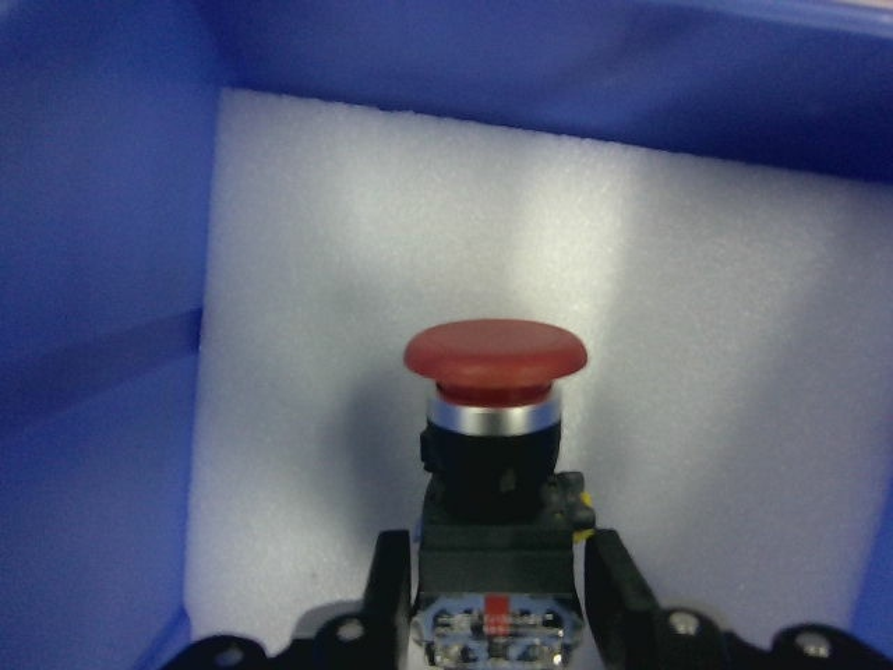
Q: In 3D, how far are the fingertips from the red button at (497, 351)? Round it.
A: 6 centimeters
